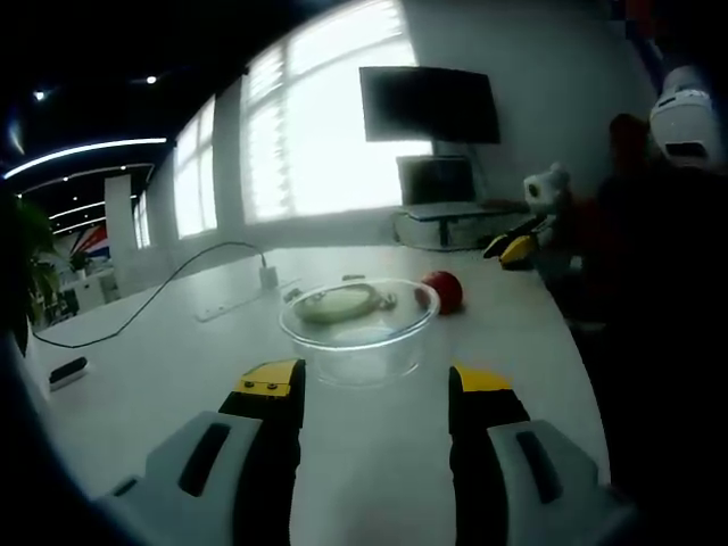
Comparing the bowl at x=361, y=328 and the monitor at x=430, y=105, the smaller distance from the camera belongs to the bowl.
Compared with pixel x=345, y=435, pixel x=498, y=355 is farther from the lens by 0.073 m.
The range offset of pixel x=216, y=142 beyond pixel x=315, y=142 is 0.634 m.
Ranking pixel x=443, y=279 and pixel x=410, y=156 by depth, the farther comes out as pixel x=410, y=156.
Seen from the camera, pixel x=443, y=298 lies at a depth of 0.329 m.
